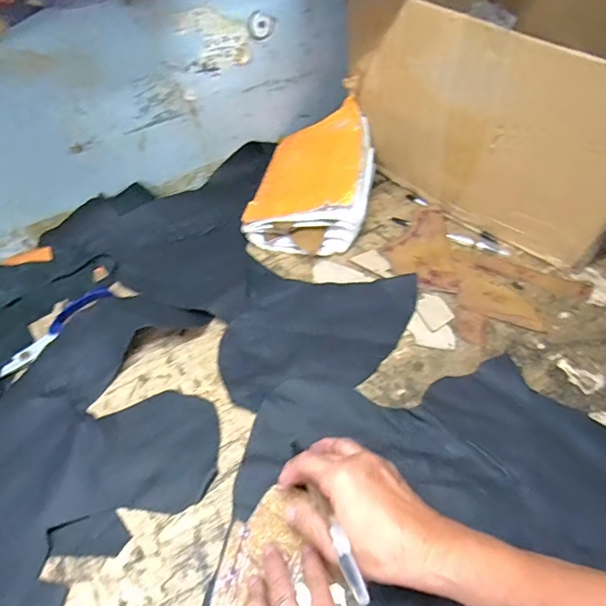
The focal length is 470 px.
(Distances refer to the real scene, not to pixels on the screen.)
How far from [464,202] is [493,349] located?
20.7 cm

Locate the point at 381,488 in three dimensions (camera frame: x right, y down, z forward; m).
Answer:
(0.052, 0.123, 0.313)

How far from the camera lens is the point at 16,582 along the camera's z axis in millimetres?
349

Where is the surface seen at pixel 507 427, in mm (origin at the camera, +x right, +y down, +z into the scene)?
(182, 110, 420)

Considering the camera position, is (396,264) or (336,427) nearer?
(336,427)

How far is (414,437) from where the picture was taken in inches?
16.44

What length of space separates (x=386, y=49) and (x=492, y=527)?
0.494 m

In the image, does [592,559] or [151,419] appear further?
[151,419]

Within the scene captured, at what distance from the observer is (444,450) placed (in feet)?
1.345

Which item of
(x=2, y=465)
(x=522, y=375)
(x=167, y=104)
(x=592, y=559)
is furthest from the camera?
(x=167, y=104)

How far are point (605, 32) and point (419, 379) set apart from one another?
0.598 metres

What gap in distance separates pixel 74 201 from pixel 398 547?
0.537 metres

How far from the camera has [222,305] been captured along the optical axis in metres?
0.528

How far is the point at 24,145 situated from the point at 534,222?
1.926ft

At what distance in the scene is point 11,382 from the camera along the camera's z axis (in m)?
0.466

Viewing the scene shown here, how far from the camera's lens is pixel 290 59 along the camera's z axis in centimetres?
63.6

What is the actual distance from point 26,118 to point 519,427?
590 millimetres

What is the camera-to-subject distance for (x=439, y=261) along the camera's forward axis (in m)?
0.559

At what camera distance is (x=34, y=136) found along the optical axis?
528mm

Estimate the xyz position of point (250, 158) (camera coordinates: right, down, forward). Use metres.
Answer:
(-0.078, -0.215, 0.704)

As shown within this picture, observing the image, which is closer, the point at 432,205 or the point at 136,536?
the point at 136,536

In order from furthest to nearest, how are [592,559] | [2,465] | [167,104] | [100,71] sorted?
[167,104] → [100,71] → [2,465] → [592,559]

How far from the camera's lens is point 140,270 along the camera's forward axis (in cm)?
56.2
